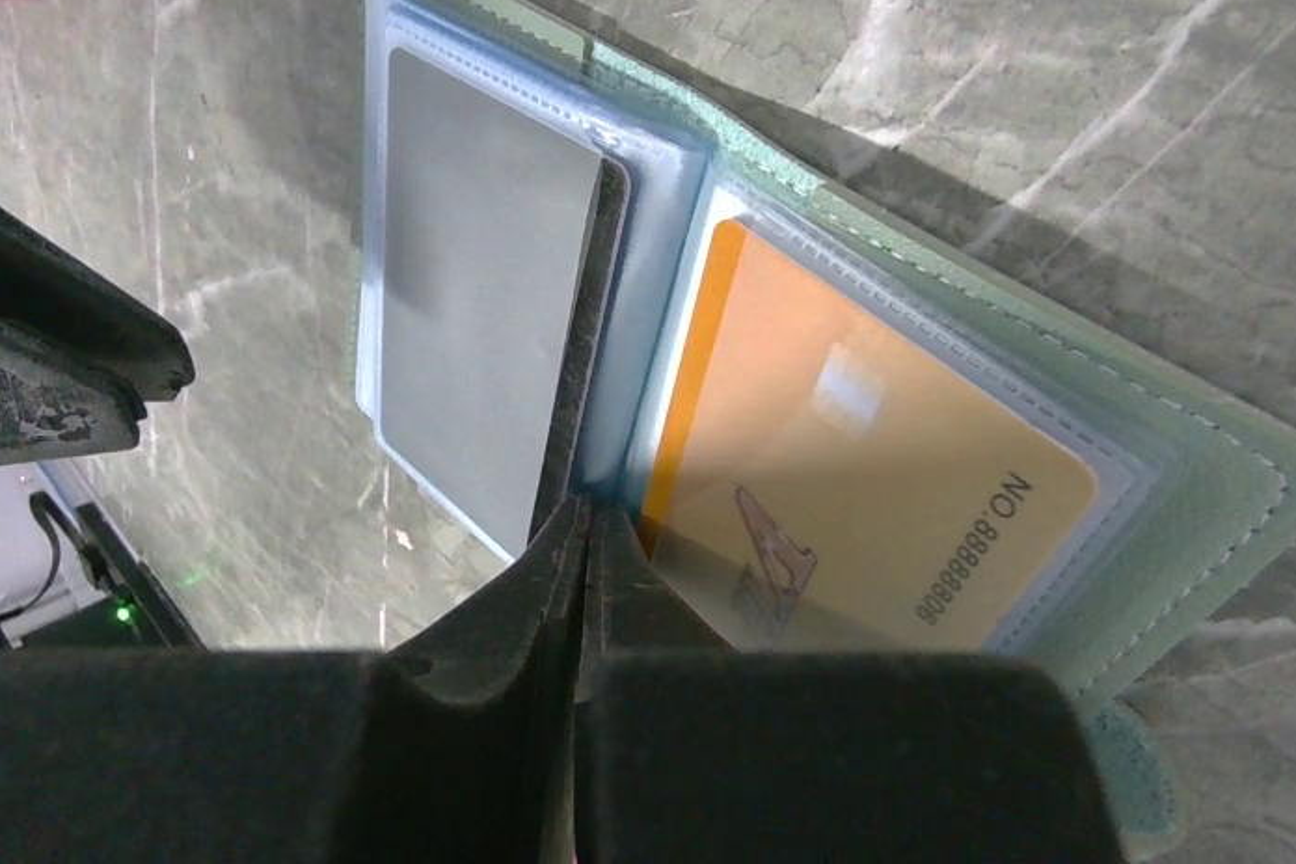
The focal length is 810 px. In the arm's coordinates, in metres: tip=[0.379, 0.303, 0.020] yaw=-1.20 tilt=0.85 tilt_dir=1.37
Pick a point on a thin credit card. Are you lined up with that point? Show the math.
Thin credit card: pixel (863, 509)
Going straight down, the gripper lands at: (616, 501)
Gap right in the picture ≈ 0.053 m
Gap up in the picture ≈ 0.027 m
Picture right, in the arm's axes = (cos(yaw), sin(yaw)) = (cos(-1.20), sin(-1.20)) = (0.362, -0.932)
Picture up, in the arm's axes = (-sin(yaw), cos(yaw)) = (0.932, 0.362)
Move = gap right × picture right + gap up × picture up = 0.053 × (0.362, -0.932) + 0.027 × (0.932, 0.362) = (0.044, -0.040) m
New position = tip + move = (0.379, 0.303) + (0.044, -0.040) = (0.423, 0.263) m
Distance to move = √(0.044² + (-0.040)²) = 0.059 m
Lined up (within 0.02 m)? 0.059 ≥ 0.02, so no
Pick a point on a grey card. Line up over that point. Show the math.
Grey card: pixel (490, 179)
Going straight down, the gripper lands at: (616, 501)
Gap right in the picture ≈ -0.015 m
Gap up in the picture ≈ 0.059 m
Picture right, in the arm's axes = (cos(yaw), sin(yaw)) = (cos(-1.20), sin(-1.20)) = (0.362, -0.932)
Picture up, in the arm's axes = (-sin(yaw), cos(yaw)) = (0.932, 0.362)
Move = gap right × picture right + gap up × picture up = -0.015 × (0.362, -0.932) + 0.059 × (0.932, 0.362) = (0.050, 0.035) m
New position = tip + move = (0.379, 0.303) + (0.050, 0.035) = (0.429, 0.338) m
Distance to move = √(0.050² + 0.035²) = 0.061 m
Already lined up (within 0.02 m)? 0.061 ≥ 0.02, so no
